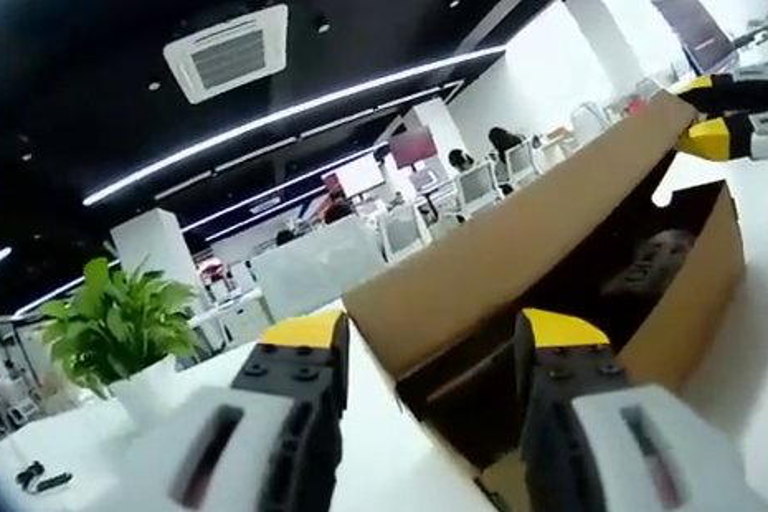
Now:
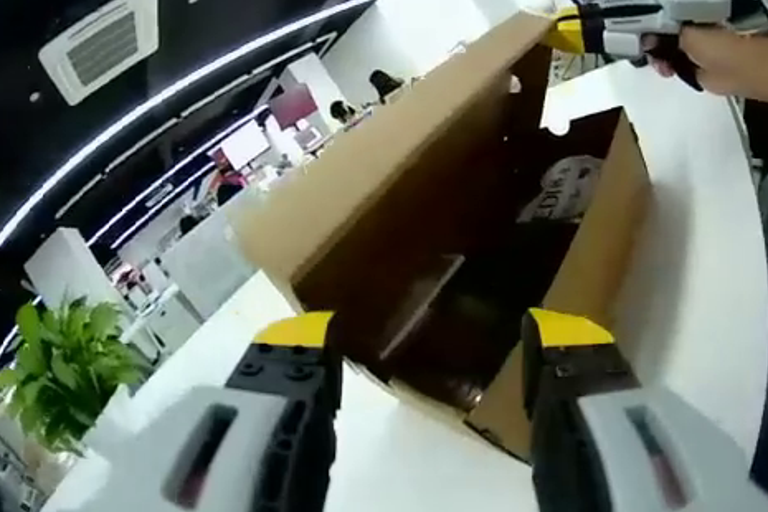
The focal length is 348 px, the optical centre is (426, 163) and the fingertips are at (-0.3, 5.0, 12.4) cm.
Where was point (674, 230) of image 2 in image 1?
[765, 319]
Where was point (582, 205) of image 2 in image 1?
[667, 280]
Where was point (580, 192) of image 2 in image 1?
[669, 267]
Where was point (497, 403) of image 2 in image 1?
[513, 468]
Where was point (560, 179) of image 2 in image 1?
[653, 253]
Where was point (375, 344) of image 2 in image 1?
[426, 384]
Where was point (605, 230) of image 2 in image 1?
[685, 310]
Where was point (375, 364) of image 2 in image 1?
[418, 404]
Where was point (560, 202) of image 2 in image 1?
[648, 276]
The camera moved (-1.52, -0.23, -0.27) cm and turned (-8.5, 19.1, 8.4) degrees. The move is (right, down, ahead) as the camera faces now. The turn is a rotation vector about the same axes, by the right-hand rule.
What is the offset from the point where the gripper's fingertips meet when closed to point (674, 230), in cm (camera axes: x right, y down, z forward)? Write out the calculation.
In image 1: (765, 319)
Lens distortion: too large to triangulate
Depth ≈ 23.9 cm
Right of the camera ≈ 21.3 cm
Down from the camera ≈ 5.7 cm
Offset = (right, down, depth) − fingertips = (21.3, 5.7, 23.9) − (-0.3, 5.0, 12.4) = (21.6, 0.7, 11.5) cm
If I closed now, would that point be between the fingertips? no
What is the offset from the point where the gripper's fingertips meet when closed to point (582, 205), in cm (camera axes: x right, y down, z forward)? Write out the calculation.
In image 1: (667, 280)
Lens distortion: too large to triangulate
Depth ≈ 25.1 cm
Right of the camera ≈ 12.2 cm
Down from the camera ≈ 3.3 cm
Offset = (right, down, depth) − fingertips = (12.2, 3.3, 25.1) − (-0.3, 5.0, 12.4) = (12.5, -1.7, 12.7) cm
If I closed now, would that point be between the fingertips? no
